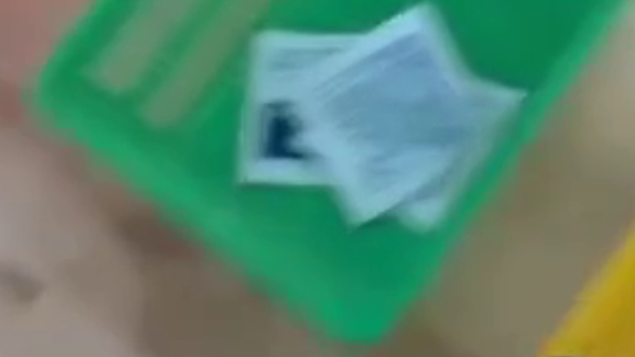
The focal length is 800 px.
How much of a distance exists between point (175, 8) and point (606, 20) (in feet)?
0.38

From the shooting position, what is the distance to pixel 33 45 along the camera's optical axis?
286 mm

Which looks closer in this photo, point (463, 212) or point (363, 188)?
point (463, 212)

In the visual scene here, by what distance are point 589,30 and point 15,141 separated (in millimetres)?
186

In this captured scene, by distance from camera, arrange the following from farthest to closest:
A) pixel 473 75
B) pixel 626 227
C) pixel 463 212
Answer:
pixel 473 75 → pixel 626 227 → pixel 463 212

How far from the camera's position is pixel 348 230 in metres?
0.24

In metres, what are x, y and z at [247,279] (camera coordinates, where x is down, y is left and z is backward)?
(0.031, 0.021, -0.244)

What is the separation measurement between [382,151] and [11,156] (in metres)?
0.12

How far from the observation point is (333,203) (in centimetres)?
24.4

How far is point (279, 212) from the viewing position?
0.810ft

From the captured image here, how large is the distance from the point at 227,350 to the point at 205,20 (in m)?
0.10

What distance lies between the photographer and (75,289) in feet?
0.84

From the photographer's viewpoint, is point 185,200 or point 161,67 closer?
point 185,200

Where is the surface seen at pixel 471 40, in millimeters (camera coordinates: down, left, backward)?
(-42, -48, -248)

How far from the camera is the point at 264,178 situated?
0.818 feet

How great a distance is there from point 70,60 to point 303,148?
0.07 metres

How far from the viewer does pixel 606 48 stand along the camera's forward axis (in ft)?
0.79

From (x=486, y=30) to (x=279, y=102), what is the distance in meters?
0.07

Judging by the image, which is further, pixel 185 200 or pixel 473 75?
pixel 473 75

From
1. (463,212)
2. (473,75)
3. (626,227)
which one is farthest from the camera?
(473,75)

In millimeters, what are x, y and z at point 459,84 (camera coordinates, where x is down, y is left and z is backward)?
(-27, -42, -237)

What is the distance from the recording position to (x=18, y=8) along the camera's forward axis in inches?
11.47

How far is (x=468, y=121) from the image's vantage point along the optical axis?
0.765 ft
